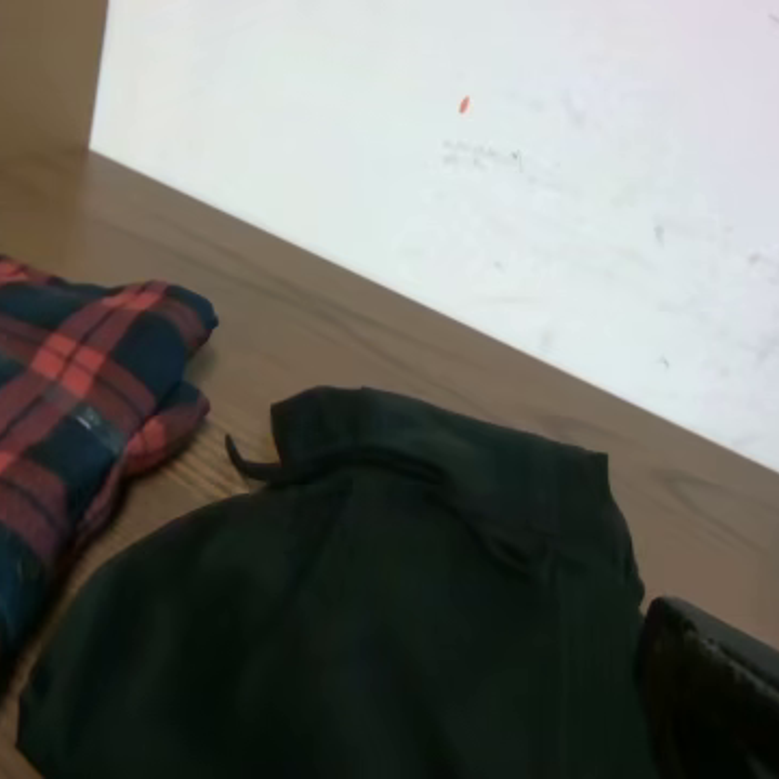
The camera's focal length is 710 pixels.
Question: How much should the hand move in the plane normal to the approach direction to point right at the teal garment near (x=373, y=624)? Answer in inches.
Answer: 1.2 right, 4.4 down

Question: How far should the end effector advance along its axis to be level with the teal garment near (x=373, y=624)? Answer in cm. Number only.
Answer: 11.8

